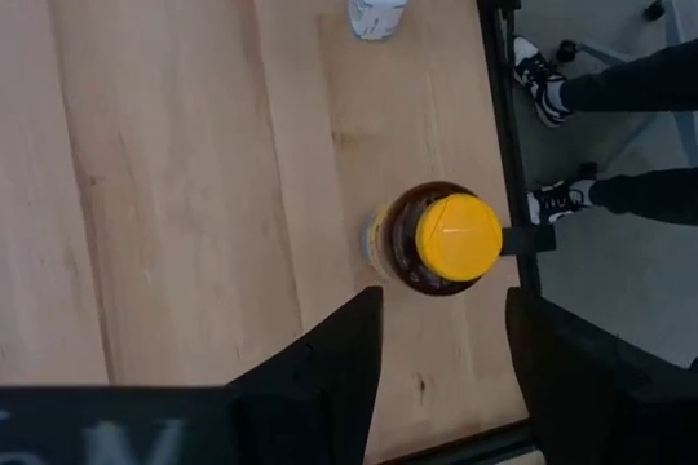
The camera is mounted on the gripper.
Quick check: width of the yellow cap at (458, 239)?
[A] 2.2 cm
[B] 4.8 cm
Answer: [B]
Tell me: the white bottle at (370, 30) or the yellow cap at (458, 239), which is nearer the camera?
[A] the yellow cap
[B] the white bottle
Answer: [A]
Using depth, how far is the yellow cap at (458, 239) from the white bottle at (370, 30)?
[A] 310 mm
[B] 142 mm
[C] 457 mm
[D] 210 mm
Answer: [D]
